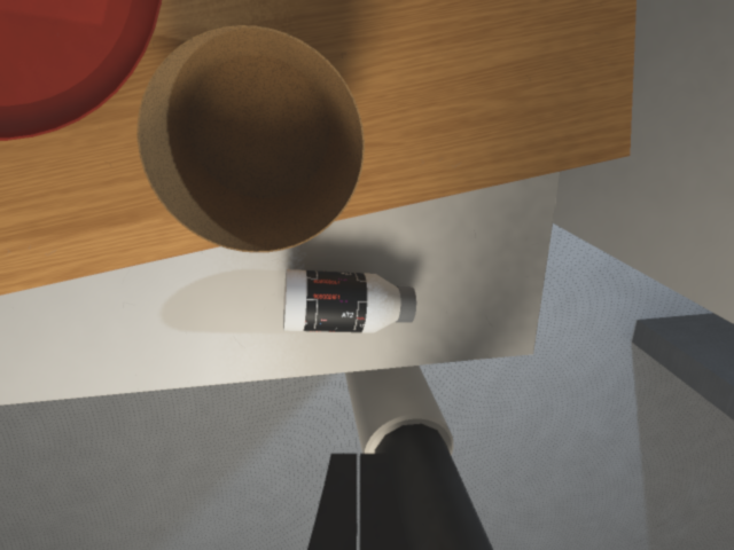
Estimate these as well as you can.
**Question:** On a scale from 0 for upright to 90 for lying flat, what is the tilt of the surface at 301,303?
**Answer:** 69°

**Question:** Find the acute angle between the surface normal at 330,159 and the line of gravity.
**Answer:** 80°

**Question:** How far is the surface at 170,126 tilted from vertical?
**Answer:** 8°

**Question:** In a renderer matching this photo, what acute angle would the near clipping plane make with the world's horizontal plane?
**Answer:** 24°

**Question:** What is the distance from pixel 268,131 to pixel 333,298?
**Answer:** 0.13 m

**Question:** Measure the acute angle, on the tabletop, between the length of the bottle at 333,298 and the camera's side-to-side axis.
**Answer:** 7°

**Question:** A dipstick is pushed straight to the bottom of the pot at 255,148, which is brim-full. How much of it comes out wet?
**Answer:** 0.09 m

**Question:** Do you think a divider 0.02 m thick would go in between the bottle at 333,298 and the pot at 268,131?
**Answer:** yes

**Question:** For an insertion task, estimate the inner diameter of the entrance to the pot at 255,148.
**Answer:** 0.12 m

